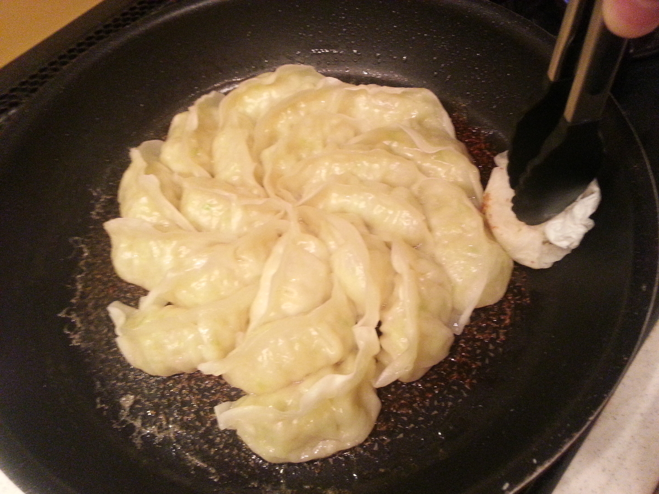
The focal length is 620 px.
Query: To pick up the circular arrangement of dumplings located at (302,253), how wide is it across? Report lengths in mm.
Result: 209 millimeters.
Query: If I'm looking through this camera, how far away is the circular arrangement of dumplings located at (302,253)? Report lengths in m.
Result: 0.322 meters.
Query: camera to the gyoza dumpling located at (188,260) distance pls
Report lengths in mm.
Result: 324 millimeters.
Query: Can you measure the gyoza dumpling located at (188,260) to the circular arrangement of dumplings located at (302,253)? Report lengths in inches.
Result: 2.4 inches.
